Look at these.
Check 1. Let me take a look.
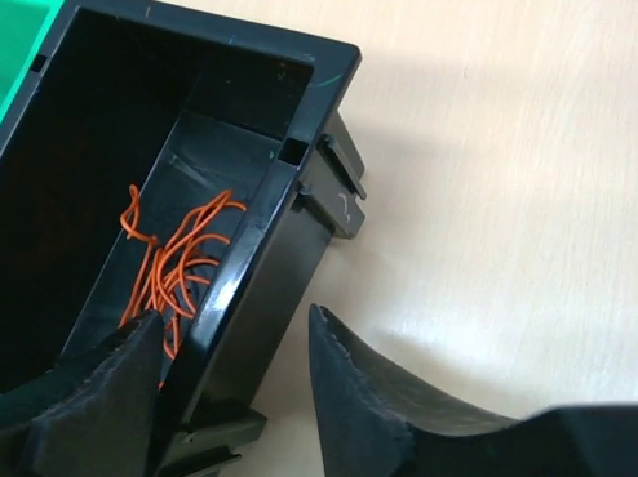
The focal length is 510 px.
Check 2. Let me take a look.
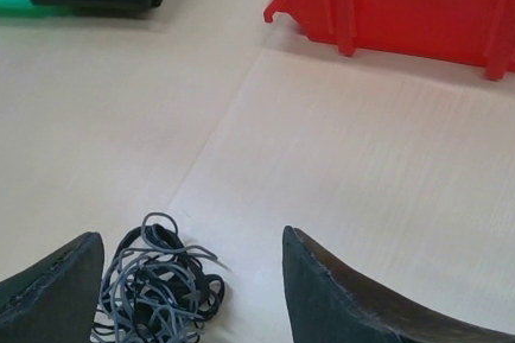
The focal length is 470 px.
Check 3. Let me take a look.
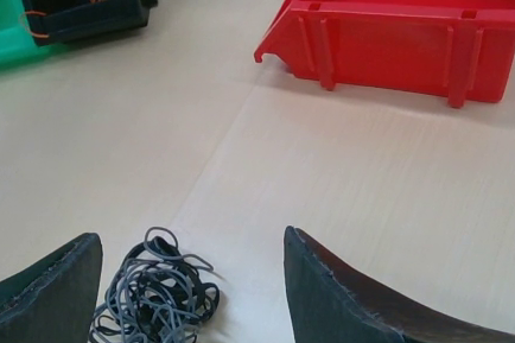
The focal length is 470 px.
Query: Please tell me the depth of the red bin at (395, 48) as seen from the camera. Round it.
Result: ~30cm
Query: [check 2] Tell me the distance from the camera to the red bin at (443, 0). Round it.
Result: ~25cm
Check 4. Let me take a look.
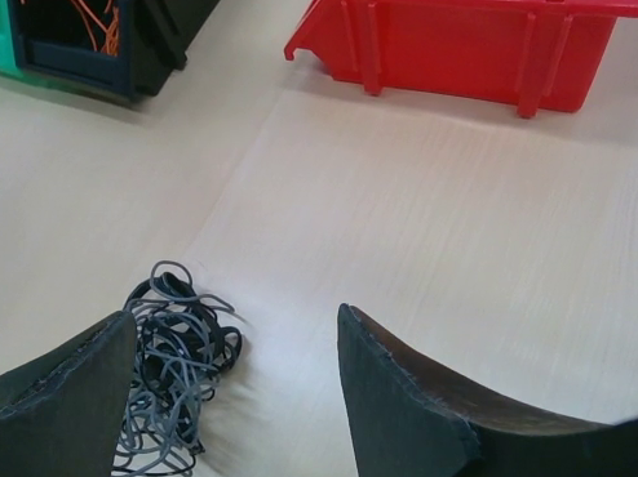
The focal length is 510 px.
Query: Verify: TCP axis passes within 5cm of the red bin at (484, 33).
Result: no
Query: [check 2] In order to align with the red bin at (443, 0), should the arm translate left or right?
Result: right
